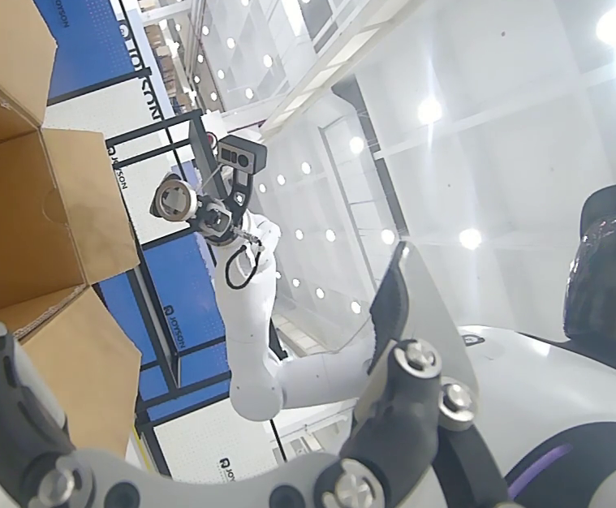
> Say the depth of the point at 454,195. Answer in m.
Approx. 5.51 meters
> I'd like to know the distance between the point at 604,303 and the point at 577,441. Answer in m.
Approx. 0.23 meters
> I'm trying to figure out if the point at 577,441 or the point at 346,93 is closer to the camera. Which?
The point at 577,441
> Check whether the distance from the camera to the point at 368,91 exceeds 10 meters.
No
